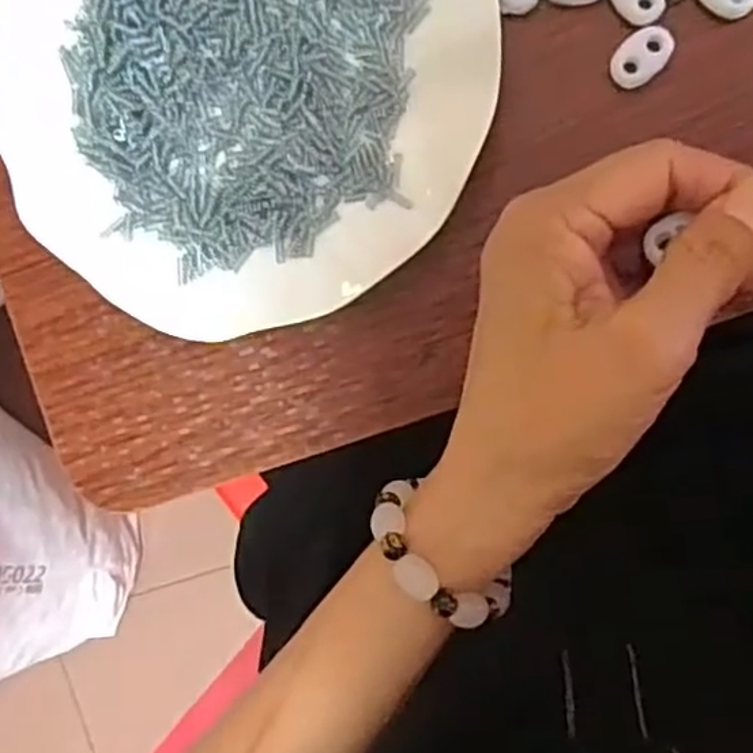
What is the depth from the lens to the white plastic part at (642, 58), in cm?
29.4
